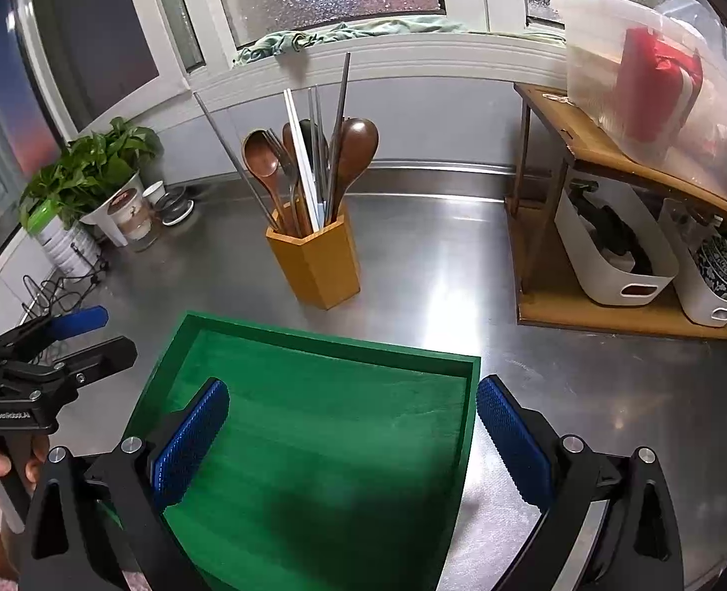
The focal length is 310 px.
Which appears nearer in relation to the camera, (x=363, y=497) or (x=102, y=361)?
(x=102, y=361)

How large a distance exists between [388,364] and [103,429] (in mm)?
387

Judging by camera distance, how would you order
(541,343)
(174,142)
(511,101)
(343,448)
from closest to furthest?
(343,448) → (541,343) → (511,101) → (174,142)

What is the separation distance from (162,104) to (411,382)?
0.627 m

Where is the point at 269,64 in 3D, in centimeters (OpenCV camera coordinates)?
(-13.4, -34.1, 34.1)

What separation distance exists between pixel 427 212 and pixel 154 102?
54.8 cm

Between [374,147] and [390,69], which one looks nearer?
[374,147]

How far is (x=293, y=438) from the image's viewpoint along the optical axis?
24.6cm

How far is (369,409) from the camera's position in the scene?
0.256 m

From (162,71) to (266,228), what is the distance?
36.7 cm

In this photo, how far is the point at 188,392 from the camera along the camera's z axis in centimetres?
28.6

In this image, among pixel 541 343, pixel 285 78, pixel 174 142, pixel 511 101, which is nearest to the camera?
pixel 541 343

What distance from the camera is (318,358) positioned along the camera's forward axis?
294 millimetres

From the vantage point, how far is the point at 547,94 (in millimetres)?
248

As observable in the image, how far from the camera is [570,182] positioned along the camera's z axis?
34.2cm

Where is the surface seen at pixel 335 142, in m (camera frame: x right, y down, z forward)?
(-0.023, -0.128, 0.233)

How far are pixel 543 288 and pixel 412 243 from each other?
0.576 feet

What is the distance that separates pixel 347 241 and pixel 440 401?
0.570 ft

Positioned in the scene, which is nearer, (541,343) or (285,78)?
(541,343)

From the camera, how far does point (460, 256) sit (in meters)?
0.367

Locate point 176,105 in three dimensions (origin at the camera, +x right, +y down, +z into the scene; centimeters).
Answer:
(-34.2, -35.4, 40.9)

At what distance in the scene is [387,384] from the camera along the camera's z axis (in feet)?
0.878

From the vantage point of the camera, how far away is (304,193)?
1.019 feet
